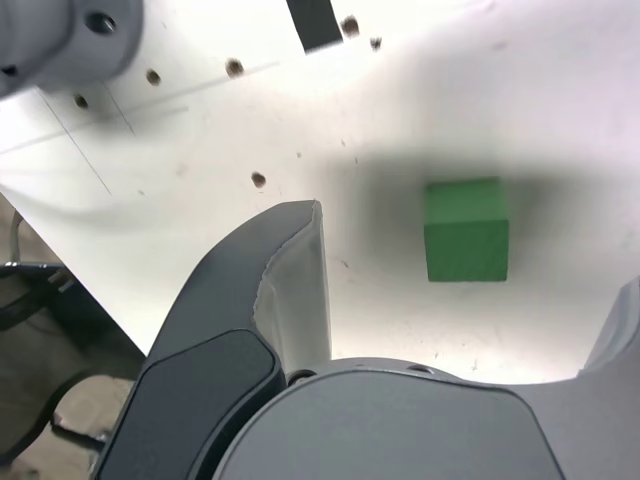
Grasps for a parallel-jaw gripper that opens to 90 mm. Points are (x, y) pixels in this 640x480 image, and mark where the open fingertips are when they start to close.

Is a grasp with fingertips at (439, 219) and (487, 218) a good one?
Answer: No

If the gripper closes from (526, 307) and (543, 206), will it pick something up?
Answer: No

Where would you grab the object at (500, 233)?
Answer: [[405, 222], [524, 215]]

